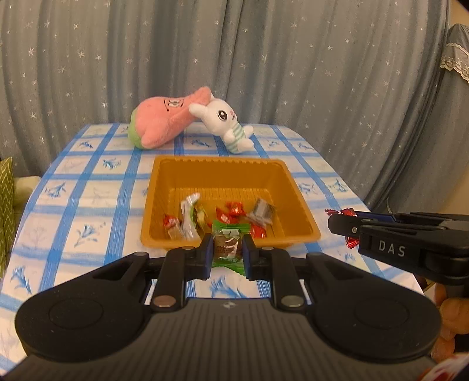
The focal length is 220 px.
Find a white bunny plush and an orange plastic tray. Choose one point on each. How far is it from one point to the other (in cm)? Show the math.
White bunny plush: pixel (225, 124), depth ~ 53.4 cm
Orange plastic tray: pixel (222, 171), depth ~ 45.2 cm
Gap in the image plane ~ 12.3 cm
Depth gap = 53.4 - 45.2 = 8.2 cm
Total distance = sqrt(gap in the image plane**2 + depth gap**2) = sqrt(12.3**2 + 8.2**2) = 14.8 cm
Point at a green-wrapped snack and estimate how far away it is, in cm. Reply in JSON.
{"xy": [229, 244], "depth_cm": 14.9}
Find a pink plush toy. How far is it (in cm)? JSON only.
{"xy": [164, 120], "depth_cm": 51.0}
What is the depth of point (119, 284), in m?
0.07
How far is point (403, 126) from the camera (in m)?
0.95
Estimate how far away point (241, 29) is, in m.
0.62
